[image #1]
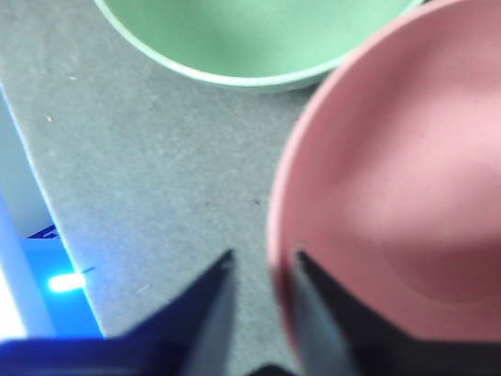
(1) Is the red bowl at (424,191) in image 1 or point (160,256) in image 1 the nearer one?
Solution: The red bowl at (424,191) in image 1
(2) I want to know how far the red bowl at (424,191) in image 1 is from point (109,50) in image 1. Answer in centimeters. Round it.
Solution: 18 cm
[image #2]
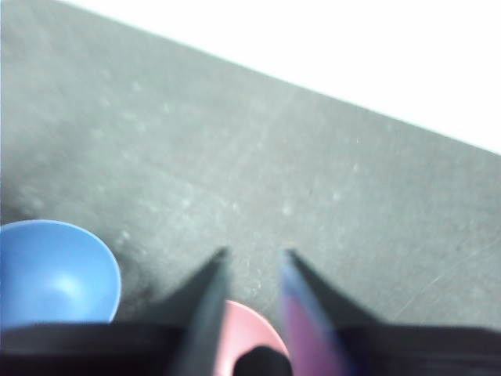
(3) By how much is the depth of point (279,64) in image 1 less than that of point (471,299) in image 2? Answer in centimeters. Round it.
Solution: 26 cm
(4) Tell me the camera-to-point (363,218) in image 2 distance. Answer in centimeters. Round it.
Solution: 52 cm
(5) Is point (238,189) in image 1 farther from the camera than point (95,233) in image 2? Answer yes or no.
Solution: No
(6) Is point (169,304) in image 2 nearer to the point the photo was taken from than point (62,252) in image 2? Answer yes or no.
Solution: Yes
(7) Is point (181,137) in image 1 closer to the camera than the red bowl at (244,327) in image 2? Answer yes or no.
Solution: Yes
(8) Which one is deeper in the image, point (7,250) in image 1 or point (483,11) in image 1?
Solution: Point (7,250) in image 1
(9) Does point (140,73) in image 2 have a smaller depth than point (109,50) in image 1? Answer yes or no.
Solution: No
